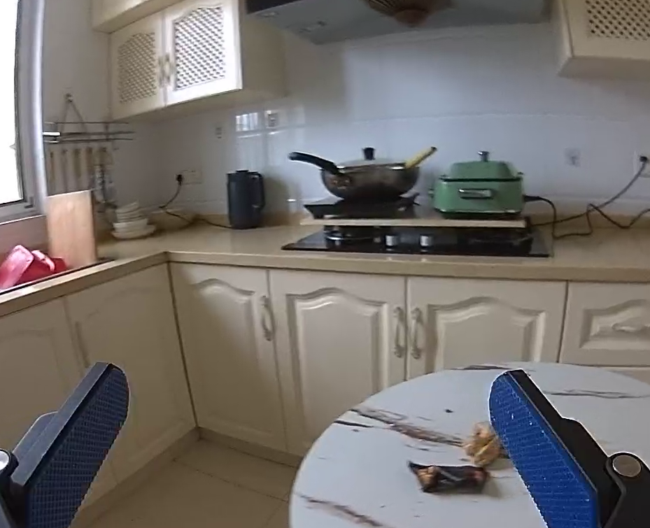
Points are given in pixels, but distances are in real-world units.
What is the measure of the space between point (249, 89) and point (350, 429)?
136.9cm

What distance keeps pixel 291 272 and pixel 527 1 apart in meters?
1.13

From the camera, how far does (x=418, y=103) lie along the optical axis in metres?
1.50

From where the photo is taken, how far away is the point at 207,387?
1465 mm

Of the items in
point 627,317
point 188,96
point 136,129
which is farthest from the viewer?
point 136,129

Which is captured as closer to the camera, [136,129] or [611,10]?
[611,10]

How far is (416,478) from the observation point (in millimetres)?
317

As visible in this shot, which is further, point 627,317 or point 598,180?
point 598,180

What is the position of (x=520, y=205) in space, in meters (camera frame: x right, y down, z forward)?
(0.525, -0.150, 1.076)

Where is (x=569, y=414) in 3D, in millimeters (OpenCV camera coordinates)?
(243, 151, 366)

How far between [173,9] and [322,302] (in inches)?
52.84

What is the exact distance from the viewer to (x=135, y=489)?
118.7 cm

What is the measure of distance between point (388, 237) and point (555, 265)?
18.22 inches

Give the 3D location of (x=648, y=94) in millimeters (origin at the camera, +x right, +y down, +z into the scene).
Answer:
(1168, -586, 1148)

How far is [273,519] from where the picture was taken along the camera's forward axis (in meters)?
1.09

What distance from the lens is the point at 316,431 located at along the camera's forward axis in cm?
132.0

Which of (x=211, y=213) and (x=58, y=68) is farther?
(x=211, y=213)

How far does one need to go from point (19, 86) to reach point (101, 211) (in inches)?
26.66

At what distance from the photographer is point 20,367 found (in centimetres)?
85.1

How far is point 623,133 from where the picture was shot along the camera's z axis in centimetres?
122.1

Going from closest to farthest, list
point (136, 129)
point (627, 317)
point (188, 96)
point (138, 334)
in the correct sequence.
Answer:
point (627, 317) → point (138, 334) → point (188, 96) → point (136, 129)

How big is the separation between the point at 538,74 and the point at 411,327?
3.293ft

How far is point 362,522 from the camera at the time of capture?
0.28m
